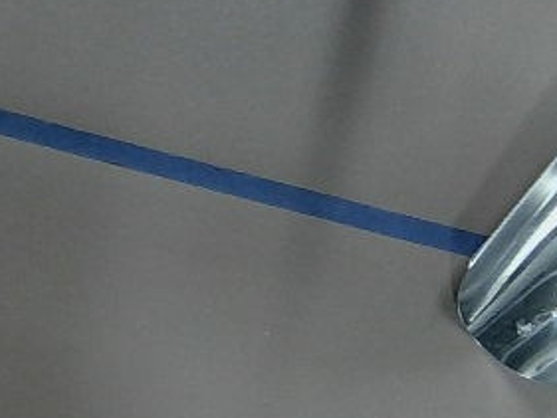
Q1. Depth of point (x=554, y=82) from the viewer?
A1. 393 millimeters

Q2. Find the depth of point (x=524, y=252).
A2. 371 millimeters

Q3. Tell me the distance between point (x=139, y=413) and point (x=361, y=0).
A3. 191 millimeters

Q4. What is the depth value of point (x=393, y=292)?
A4. 383 millimeters

Q5. Depth reading at point (x=435, y=70)?
A5. 387 millimeters

